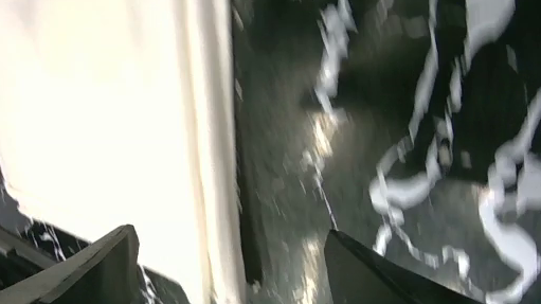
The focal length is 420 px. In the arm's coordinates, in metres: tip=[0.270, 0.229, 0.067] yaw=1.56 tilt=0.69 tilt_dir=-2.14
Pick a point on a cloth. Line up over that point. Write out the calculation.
Cloth: pixel (85, 36)
Spot straight below the gripper: (300, 174)
Offset right in the image ≈ -0.125 m
Offset up in the image ≈ 0.050 m
Image right, in the arm's axes = (cos(yaw), sin(yaw)) = (cos(1.56), sin(1.56)) = (0.011, 1.000)
Image up, in the arm's axes = (-sin(yaw), cos(yaw)) = (-1.000, 0.011)
Move = offset right * image right + offset up * image up = -0.125 * (0.011, 1.000) + 0.050 * (-1.000, 0.011) = (-0.051, -0.124) m
Target = tip + move = (0.270, 0.229) + (-0.051, -0.124) = (0.219, 0.105) m
Distance to move = sqrt((-0.051)^2 + (-0.124)^2) = 0.134 m
Lined up to begin with (within 0.02 m)? 0.134 >= 0.02, so no
